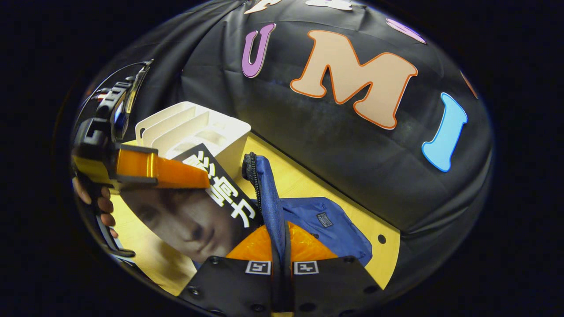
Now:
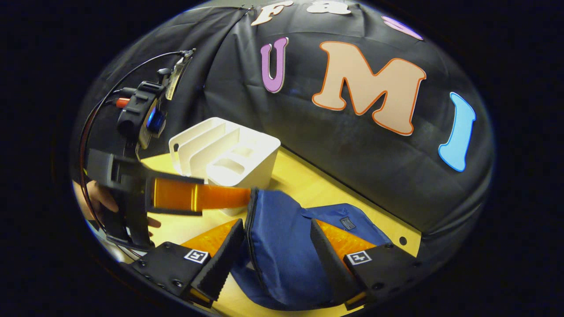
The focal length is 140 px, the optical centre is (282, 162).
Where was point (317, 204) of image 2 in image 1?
[291, 195]
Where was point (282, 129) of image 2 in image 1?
[255, 116]
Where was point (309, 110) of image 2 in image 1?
[286, 96]
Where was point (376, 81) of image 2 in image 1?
[361, 71]
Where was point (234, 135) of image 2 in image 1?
[202, 118]
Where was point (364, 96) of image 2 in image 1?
[346, 85]
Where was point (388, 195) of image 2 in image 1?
[365, 190]
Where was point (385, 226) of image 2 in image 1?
[362, 224]
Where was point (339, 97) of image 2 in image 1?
[319, 84]
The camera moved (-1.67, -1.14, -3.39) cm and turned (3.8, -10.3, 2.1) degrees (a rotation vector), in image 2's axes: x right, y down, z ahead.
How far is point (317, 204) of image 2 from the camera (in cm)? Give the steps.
In image 1: (291, 195)
Lens distortion: too large to triangulate
Depth: about 47.3 cm
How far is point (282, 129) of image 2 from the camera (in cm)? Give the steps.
In image 1: (255, 116)
Lens distortion: too large to triangulate
Depth: about 63.2 cm
